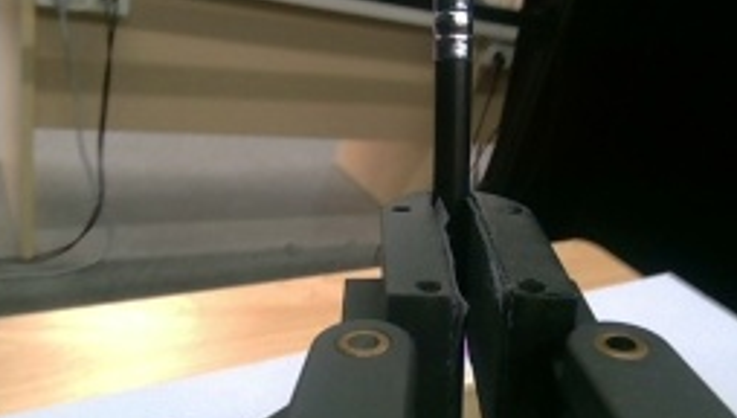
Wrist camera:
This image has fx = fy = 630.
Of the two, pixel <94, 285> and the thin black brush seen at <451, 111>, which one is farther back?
Pixel <94, 285>

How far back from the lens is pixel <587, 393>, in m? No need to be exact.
Approx. 0.07 meters

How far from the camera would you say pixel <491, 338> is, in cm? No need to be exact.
Approx. 8 centimeters

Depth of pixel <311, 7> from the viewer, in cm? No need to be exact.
Approx. 161 centimeters

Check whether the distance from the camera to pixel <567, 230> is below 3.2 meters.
Yes

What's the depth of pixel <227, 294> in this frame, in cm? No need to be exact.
Approx. 46 centimeters

